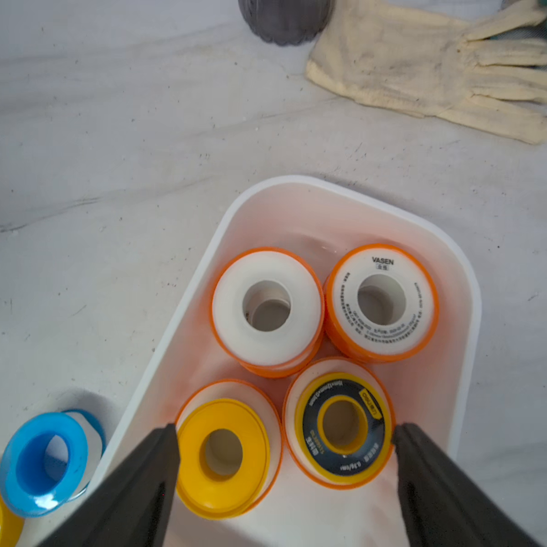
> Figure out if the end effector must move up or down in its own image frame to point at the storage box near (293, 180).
up
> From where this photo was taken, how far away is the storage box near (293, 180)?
20.8 cm
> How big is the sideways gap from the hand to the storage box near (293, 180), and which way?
right 0.7 cm
